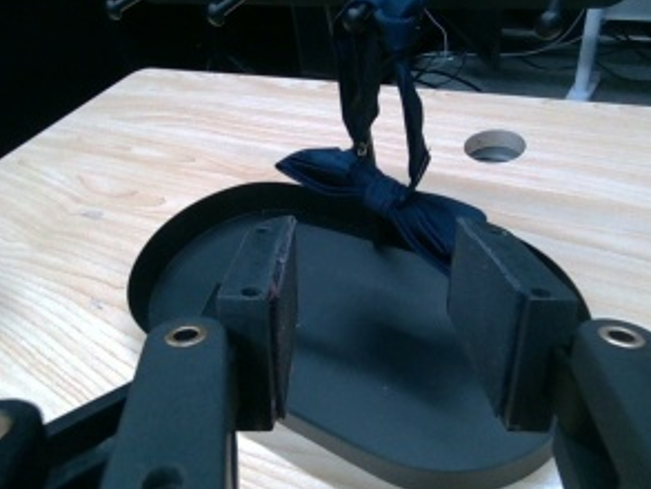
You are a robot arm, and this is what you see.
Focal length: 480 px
Which is closest to the camera between point (29,116) and point (387,112)?

Point (387,112).

depth from camera for point (254,47)

63.1 inches.

So which is further, point (85,107) or point (454,396)?

Point (85,107).

Out of point (618,41) and point (314,287), which one is the farther away?

Point (618,41).

Point (314,287) is how far from point (454,396)?

4.6 inches.

Tell me the distance between point (29,116) and point (618,41).

74.6 inches.

